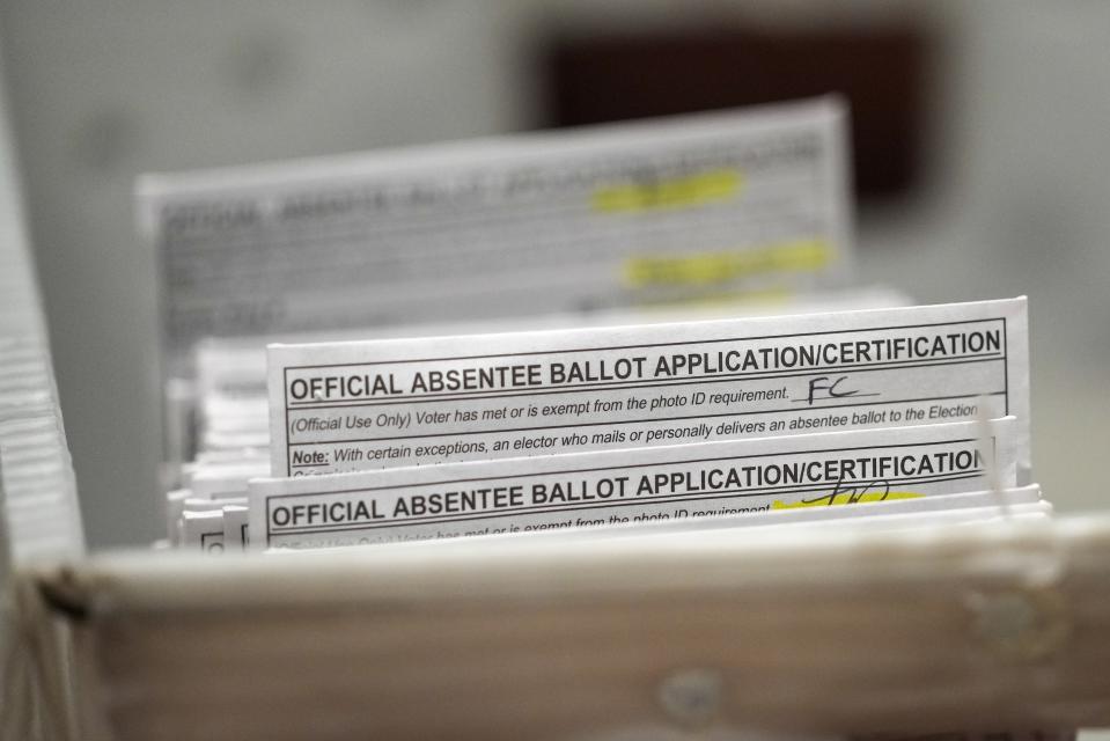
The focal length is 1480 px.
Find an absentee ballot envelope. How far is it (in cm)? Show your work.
Position in the image: (630, 488)
Opposite edges: (254, 516), (1012, 453)
Size in the image = sqrt((1012 - 254)^2 + (516 - 453)^2) = 761 px
Real size: about 13.0 cm
Depth = focal length * real size / size in the image = 1480 * 13.0 / 761 = 25.3 cm
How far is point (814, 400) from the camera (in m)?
0.258
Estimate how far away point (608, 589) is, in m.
0.228
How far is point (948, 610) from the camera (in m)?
0.230
